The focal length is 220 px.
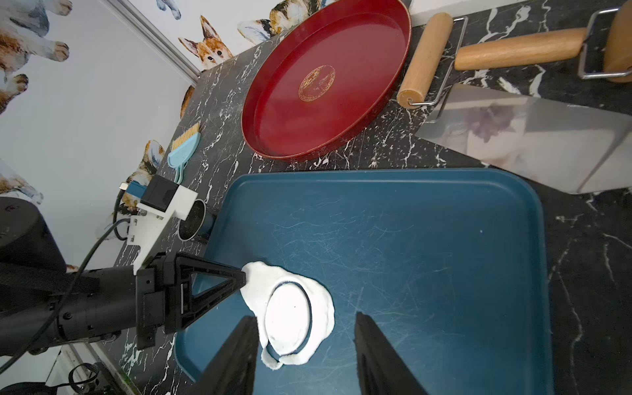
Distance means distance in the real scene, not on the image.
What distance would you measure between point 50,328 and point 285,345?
208mm

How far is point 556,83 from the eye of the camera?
0.653ft

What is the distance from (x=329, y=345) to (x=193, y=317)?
148mm

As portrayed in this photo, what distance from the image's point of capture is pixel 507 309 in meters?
0.159

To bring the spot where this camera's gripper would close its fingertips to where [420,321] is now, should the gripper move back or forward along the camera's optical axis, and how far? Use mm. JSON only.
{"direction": "forward", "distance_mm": 87}

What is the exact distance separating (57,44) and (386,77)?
0.745 meters

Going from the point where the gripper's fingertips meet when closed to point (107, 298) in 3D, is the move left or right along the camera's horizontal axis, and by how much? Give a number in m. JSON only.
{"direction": "left", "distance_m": 0.188}

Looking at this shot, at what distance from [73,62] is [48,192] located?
29.9 cm

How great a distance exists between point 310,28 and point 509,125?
1.249 ft

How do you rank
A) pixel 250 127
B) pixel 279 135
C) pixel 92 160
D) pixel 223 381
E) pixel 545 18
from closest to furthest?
pixel 223 381 < pixel 545 18 < pixel 279 135 < pixel 250 127 < pixel 92 160

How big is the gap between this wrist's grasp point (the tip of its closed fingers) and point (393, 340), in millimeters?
132

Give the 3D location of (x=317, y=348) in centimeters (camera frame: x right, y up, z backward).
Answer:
(1.1, -13.6, -21.7)

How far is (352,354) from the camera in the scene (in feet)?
0.653

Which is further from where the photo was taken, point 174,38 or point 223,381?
point 174,38

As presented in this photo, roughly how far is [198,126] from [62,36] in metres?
0.351

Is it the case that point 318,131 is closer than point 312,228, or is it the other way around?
point 312,228

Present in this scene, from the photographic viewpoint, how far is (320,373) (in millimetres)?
207

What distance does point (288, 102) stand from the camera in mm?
408

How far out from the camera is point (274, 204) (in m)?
0.324

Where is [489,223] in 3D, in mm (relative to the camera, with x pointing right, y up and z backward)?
(152, -18, -183)

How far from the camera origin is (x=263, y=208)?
33.3 cm

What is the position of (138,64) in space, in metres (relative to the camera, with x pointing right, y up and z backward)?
(-0.489, 0.369, -0.644)

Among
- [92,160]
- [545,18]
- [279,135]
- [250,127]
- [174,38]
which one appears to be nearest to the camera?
[545,18]

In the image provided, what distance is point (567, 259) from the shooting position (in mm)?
157

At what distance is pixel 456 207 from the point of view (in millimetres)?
200

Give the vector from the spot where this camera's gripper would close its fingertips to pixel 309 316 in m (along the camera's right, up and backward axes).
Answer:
(0.003, -0.062, -0.136)

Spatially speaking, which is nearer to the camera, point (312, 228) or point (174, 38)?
point (312, 228)
